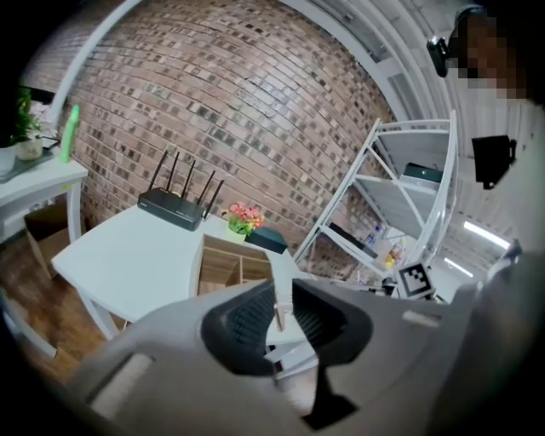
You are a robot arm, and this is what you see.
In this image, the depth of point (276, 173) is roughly 694mm.
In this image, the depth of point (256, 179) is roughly 675mm.
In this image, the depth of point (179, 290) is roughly 225mm.
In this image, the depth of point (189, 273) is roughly 283mm.
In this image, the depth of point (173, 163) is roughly 519mm.
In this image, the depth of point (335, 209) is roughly 902mm.
